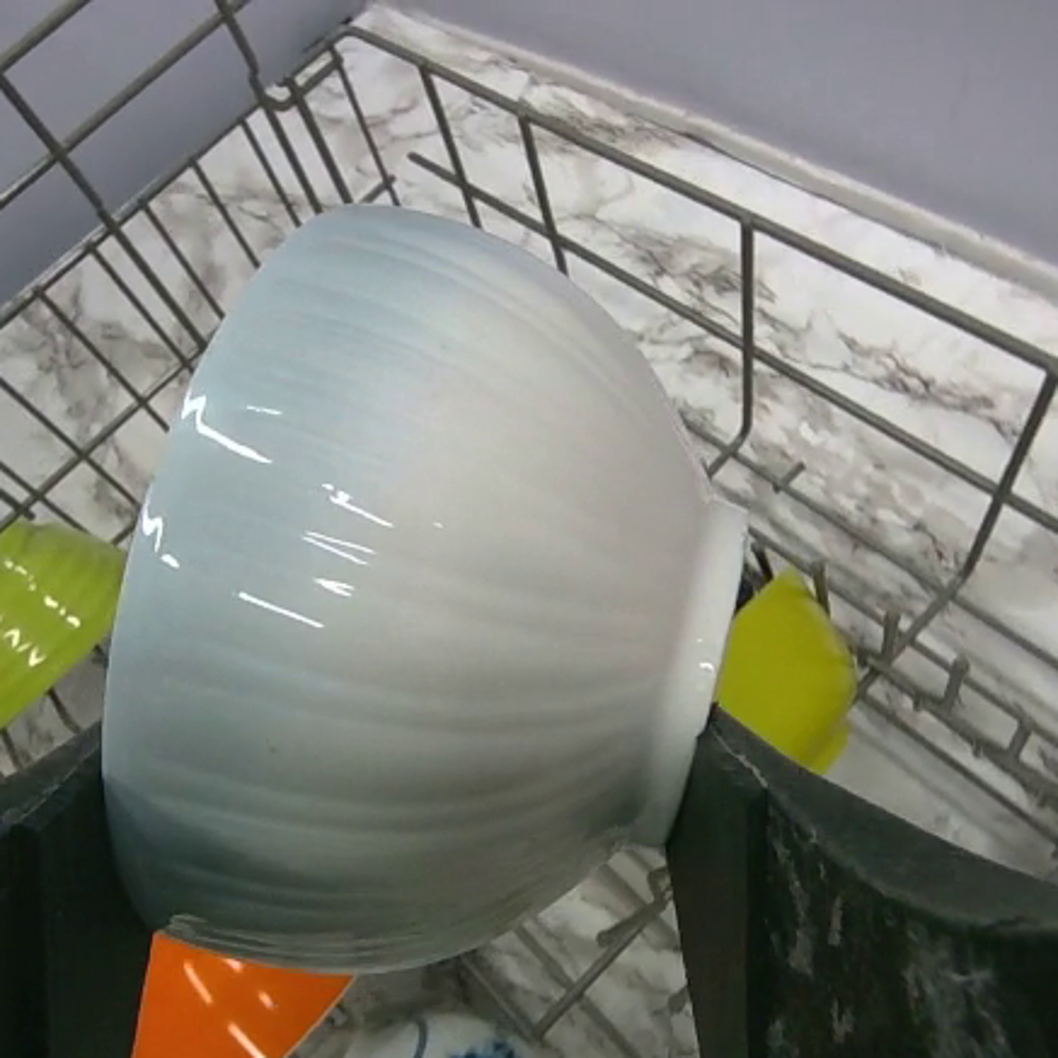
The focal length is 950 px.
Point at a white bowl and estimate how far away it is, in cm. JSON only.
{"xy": [429, 587], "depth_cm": 10.0}
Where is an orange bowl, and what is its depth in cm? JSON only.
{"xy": [221, 1018], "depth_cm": 27.8}
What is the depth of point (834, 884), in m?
0.077
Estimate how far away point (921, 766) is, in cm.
38.1
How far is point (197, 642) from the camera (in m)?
0.099
